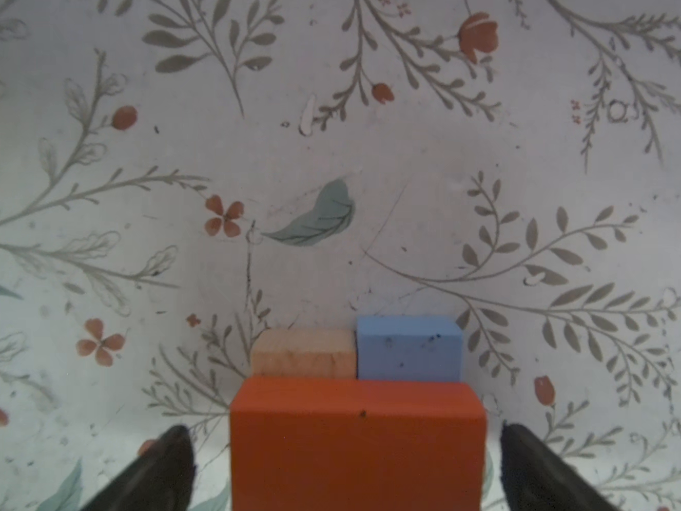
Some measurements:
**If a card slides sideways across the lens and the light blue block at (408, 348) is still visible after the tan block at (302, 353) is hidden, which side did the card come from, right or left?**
left

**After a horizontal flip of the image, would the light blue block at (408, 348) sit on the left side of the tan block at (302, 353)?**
yes

